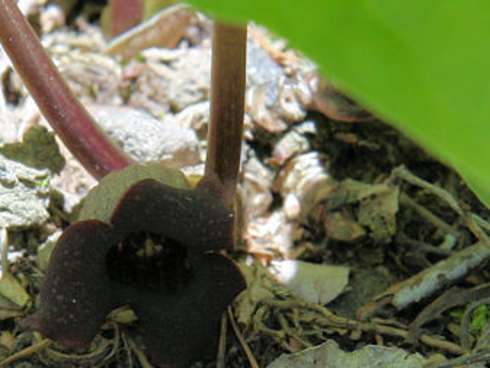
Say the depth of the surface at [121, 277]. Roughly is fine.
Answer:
0.15 m
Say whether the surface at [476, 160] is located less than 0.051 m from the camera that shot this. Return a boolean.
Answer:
false
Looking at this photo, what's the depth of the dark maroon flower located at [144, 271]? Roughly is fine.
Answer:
0.15 m
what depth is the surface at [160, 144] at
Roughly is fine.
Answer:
0.18 m
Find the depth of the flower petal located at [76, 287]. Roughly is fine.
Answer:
0.15 m
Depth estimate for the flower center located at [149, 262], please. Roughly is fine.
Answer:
0.15 m
